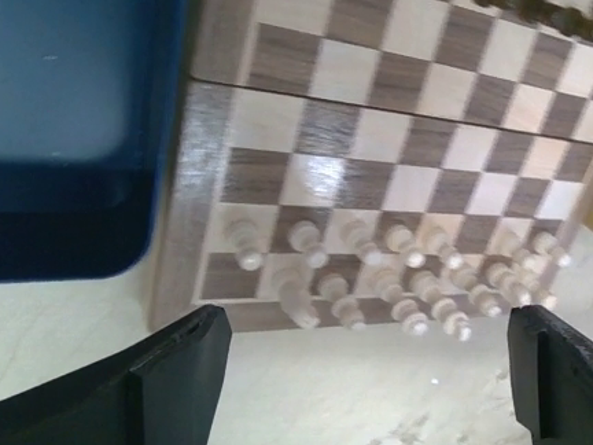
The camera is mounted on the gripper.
**distance from camera to the spot at pixel (x=103, y=22)?**
26.3 centimetres.

**Looking at this photo, what's the depth of the spot at pixel (x=125, y=249)?**
27.4 centimetres.

**How far away does the spot at pixel (x=214, y=276) sit from the point where this was shot?**
32.1 centimetres.

**Compare the spot at pixel (x=489, y=356) with the spot at pixel (x=8, y=6): which one is closer to the camera?**
The spot at pixel (x=8, y=6).

